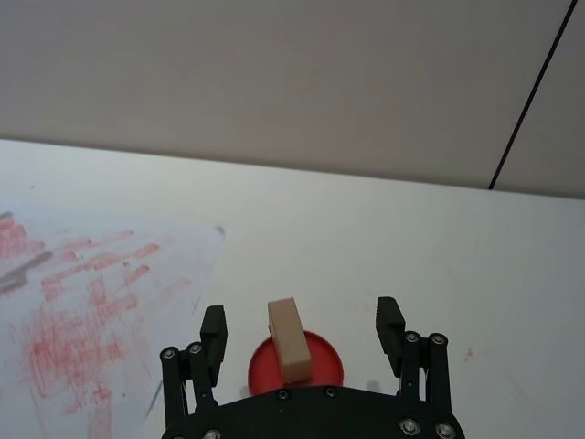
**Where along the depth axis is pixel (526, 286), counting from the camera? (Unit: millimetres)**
320 millimetres.

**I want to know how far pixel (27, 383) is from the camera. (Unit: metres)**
The depth is 0.234 metres.

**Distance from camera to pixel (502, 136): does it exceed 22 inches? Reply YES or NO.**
NO

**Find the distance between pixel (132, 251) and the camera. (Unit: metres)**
Somewhere near 0.319 metres.

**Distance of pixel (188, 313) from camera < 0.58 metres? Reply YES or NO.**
YES

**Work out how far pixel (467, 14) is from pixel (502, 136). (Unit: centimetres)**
Roughly 13.8 centimetres in a straight line.

